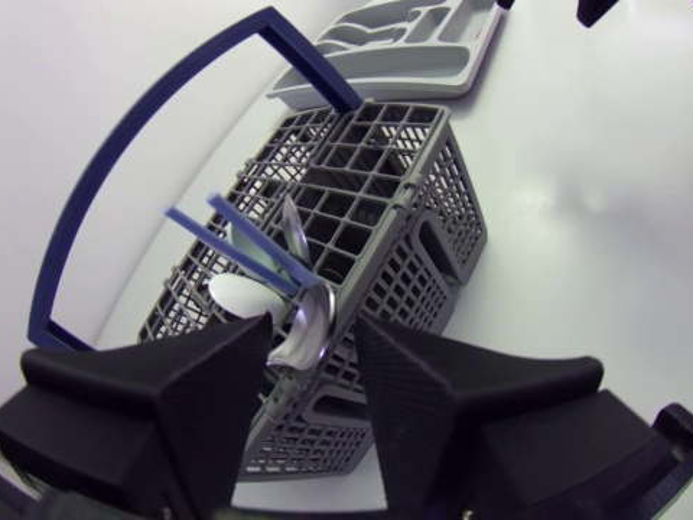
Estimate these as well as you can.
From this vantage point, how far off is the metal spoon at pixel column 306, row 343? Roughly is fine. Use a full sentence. Looking through the camera, the metal spoon at pixel column 306, row 343 is about 0.12m away.
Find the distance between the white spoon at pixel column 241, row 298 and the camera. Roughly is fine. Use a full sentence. The white spoon at pixel column 241, row 298 appears at a camera distance of 0.13m.
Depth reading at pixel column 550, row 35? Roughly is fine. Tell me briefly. Pixel column 550, row 35 is at a depth of 0.29m.
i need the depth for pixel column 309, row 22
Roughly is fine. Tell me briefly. Pixel column 309, row 22 sits 0.75m from the camera.
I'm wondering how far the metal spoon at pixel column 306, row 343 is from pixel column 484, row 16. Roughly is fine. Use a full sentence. Going straight from pixel column 484, row 16 to the metal spoon at pixel column 306, row 343 covers 0.55m.
